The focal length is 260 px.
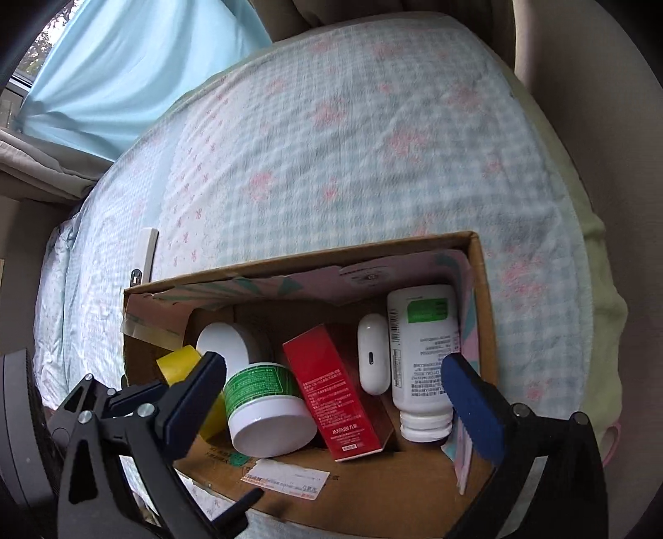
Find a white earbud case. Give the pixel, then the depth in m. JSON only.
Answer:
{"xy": [373, 357], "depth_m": 0.162}

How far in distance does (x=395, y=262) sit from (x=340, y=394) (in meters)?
0.100

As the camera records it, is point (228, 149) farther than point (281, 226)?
Yes

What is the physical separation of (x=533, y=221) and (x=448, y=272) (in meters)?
0.116

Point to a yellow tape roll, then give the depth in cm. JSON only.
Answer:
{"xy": [178, 363], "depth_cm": 19.8}

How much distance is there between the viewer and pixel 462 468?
10.4 centimetres

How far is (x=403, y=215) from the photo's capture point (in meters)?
0.211

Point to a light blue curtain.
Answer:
[124, 62]

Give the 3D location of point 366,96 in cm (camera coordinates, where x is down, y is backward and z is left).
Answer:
(-22.7, -24.5, -4.3)

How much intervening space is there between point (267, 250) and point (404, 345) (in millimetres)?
171

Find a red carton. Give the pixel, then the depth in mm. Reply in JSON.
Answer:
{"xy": [336, 390], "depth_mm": 169}

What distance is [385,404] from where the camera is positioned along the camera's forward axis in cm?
18.1

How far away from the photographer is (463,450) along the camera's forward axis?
10.8 centimetres

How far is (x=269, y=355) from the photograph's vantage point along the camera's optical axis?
22.8cm

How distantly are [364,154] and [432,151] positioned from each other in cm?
6.9

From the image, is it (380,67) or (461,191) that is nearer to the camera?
(461,191)

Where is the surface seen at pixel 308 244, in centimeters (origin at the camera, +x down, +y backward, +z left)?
(-3.8, -24.2, 2.2)

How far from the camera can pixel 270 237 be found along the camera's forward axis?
25.9 cm

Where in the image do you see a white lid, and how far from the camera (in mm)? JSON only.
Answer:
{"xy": [265, 402], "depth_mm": 160}

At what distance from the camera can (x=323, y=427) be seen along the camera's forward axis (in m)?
0.168

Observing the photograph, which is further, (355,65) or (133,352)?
(355,65)

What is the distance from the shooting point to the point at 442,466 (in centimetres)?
13.3

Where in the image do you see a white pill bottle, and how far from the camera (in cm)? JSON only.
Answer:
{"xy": [423, 361], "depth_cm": 14.4}
